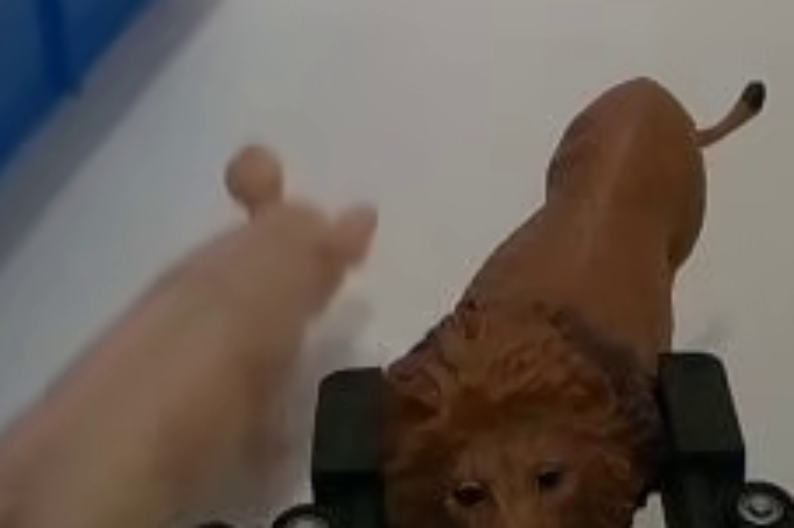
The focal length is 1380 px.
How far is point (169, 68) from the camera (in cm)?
32.2
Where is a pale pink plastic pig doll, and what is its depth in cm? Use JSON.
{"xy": [75, 505], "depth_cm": 19.0}
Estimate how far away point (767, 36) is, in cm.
36.2
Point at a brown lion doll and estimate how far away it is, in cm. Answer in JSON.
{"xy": [526, 424], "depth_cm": 15.9}
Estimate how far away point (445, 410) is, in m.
0.16
